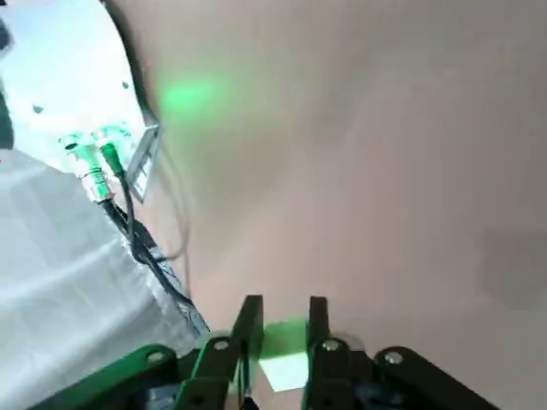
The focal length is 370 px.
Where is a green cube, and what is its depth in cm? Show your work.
Pixel: (284, 370)
Opposite edges: (282, 321), (284, 390)
Size in pixels = sqrt((284 - 282)^2 + (390 - 321)^2) = 69 px
Actual size: about 2.8 cm
Distance = focal length * actual size / size in pixels = 370 * 2.8 / 69 = 15.0 cm
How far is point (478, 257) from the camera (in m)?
0.188
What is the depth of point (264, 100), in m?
0.260
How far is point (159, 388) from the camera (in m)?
0.098
